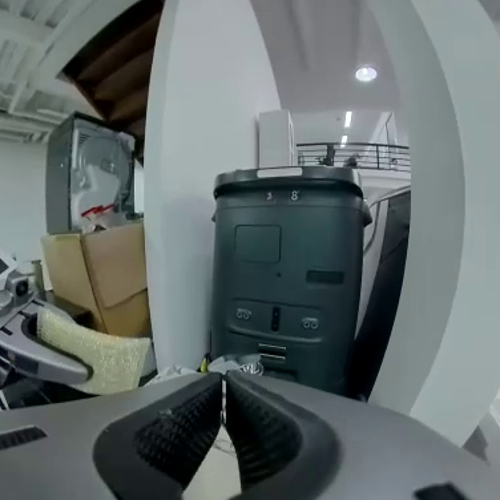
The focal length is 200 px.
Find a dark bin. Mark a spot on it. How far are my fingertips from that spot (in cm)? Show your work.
Where the fingertips would meet: at (210, 366), depth ≈ 10.7 cm
Dark bin: at (289, 282), depth ≈ 65.0 cm
Forward = object depth - fingertip depth = 65.0 - 10.7 = 54.3 cm
Right of the fingertips ≈ 22.6 cm
Down from the fingertips ≈ -1.6 cm
Straight-line distance = √(forward² + right² + down²) = √(54.3² + 22.6² + (-1.6)²) = 58.8 cm
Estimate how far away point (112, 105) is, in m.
1.740
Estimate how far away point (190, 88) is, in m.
0.754
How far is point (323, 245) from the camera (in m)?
0.595
